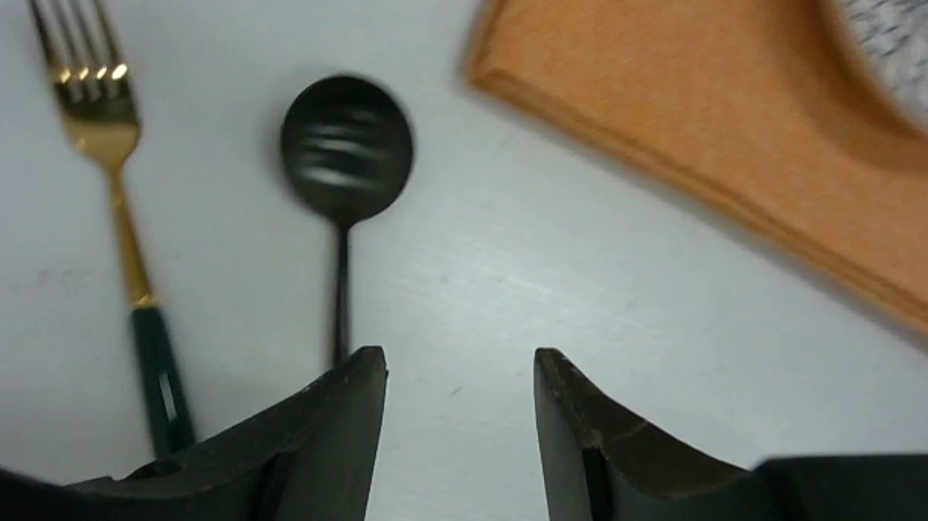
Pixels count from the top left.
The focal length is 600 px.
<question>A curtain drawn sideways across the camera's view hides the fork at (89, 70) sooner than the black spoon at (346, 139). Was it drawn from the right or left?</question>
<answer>left</answer>
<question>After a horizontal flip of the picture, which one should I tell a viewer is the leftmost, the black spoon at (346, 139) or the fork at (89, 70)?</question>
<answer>the black spoon</answer>
